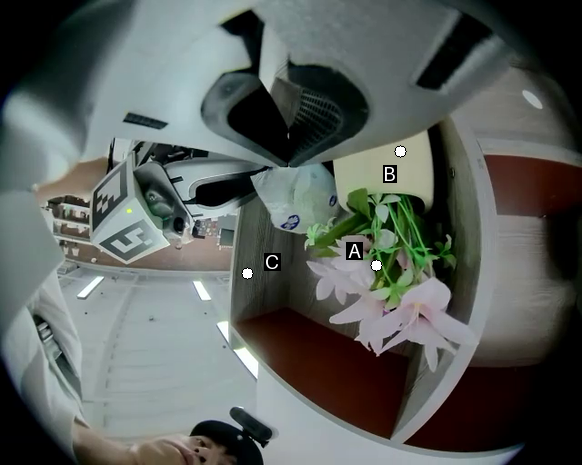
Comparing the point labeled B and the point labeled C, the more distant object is the point labeled C.
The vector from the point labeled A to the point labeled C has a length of 0.186 m.
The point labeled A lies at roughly 0.094 m from the camera.
